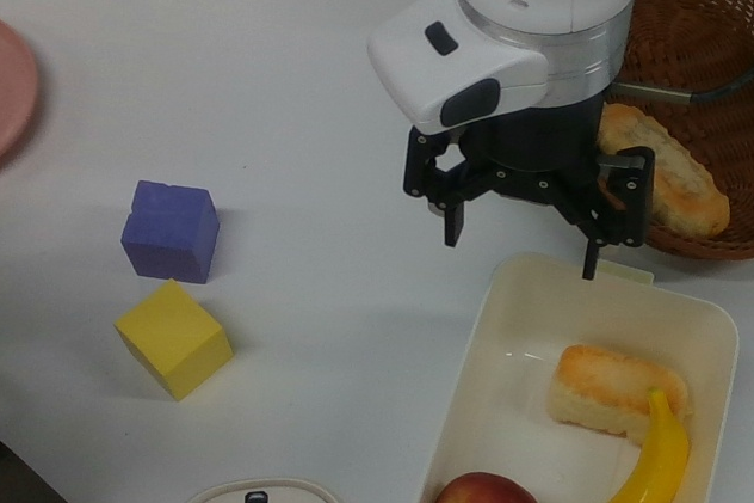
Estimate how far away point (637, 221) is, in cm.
62.1
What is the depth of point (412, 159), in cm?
63.8
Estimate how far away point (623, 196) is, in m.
0.607
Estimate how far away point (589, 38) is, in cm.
49.9
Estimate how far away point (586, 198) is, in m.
0.636
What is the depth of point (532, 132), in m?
0.554
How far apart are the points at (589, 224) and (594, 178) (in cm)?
3.7
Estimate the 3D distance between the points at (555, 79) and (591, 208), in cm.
13.4
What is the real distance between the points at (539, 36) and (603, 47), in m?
0.036
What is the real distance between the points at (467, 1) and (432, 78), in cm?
4.0
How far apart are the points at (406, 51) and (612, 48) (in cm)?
10.0
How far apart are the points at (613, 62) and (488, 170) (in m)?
0.113
